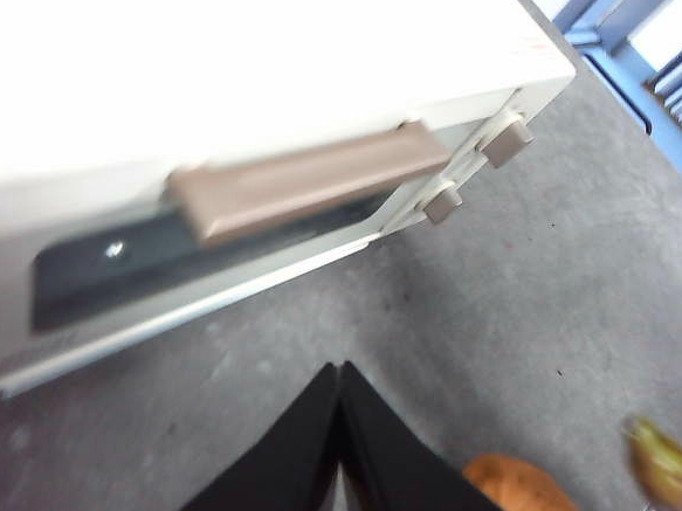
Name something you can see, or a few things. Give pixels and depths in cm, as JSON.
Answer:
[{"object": "oven handle", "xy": [307, 180], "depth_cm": 20.7}]

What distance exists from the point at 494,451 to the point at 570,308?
203 mm

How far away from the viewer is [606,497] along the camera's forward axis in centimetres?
45.0

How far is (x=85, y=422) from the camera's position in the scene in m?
0.308

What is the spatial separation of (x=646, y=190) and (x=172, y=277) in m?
0.720

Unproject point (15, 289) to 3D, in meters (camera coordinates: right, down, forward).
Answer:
(-0.123, 0.013, 0.202)

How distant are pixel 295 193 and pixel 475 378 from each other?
31.1 centimetres

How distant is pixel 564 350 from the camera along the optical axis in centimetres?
51.8

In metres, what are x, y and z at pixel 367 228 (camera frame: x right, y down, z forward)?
(0.021, -0.021, 0.411)

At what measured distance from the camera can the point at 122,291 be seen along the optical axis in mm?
259

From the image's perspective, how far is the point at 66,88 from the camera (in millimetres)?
161

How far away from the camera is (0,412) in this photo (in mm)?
292

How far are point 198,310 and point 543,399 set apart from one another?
31.5 cm

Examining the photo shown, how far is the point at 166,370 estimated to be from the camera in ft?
1.124

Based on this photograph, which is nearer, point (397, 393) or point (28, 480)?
point (28, 480)

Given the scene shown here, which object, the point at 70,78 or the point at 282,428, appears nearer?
the point at 282,428

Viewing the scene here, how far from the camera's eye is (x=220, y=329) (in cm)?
37.3

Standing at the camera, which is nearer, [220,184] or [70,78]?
[70,78]
